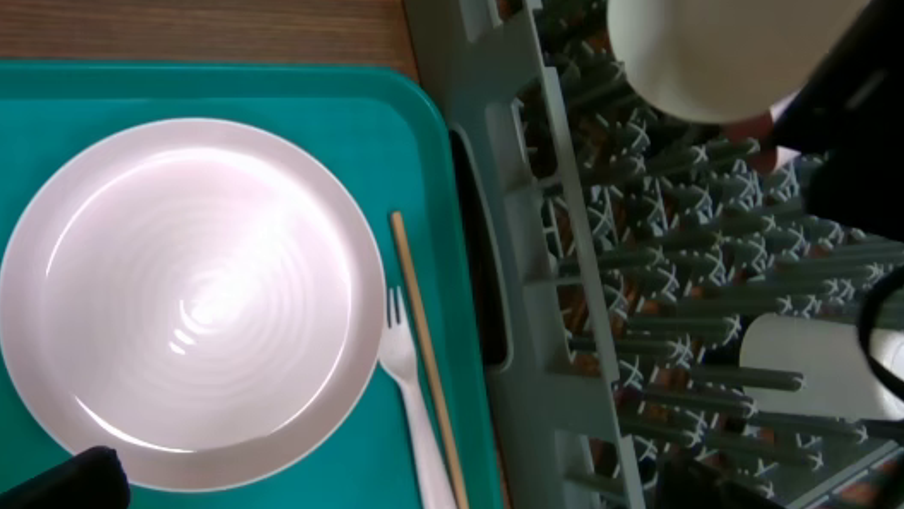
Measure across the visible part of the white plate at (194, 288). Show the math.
True size ≈ 18.5 cm
Opposite edges: (22, 217), (364, 388)
Size in pixels = √((364 - 22)² + (388 - 217)²) = 382 px
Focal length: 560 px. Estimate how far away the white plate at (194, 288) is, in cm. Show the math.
Depth = focal length · true size / size in pixels = 560 · 18.5 / 382 = 27.1 cm
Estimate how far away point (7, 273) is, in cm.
24.5
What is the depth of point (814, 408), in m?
0.349
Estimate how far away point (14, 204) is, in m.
0.265
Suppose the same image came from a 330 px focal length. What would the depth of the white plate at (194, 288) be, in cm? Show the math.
Depth = focal length · true size / size in pixels = 330 · 18.5 / 382 = 16.0 cm
